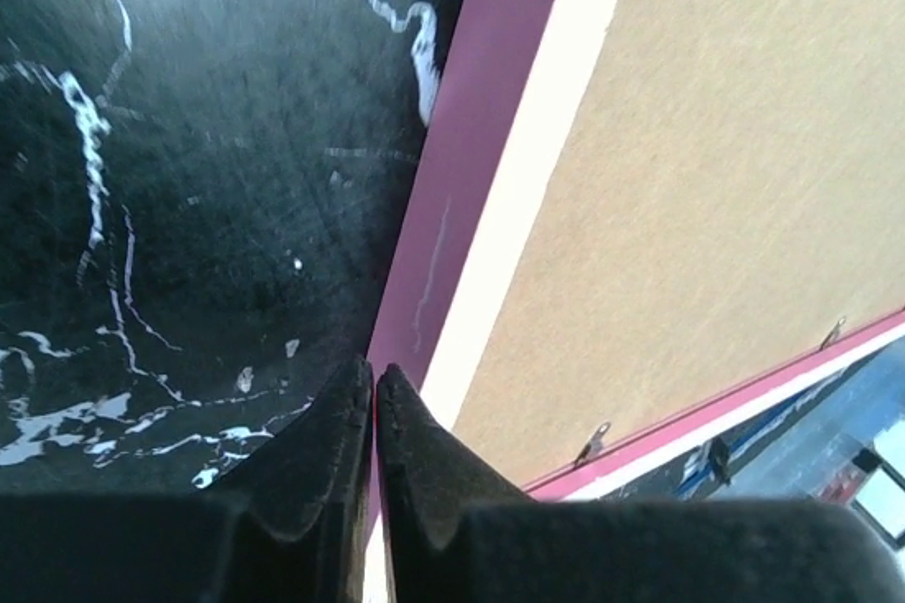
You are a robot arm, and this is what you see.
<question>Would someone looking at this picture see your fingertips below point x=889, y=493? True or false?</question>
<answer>False</answer>
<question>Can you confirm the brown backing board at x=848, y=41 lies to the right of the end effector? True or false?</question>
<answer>True</answer>
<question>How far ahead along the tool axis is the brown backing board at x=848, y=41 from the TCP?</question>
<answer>Approximately 9.5 centimetres</answer>
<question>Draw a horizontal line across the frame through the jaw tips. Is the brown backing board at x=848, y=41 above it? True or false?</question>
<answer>True</answer>
